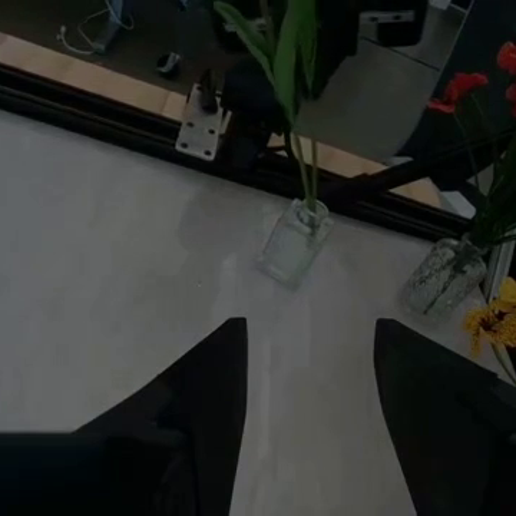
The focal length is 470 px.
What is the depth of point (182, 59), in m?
2.749
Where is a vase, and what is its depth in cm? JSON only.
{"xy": [304, 227], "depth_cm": 48.1}
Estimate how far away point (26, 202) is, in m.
0.459
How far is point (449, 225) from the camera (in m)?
0.693
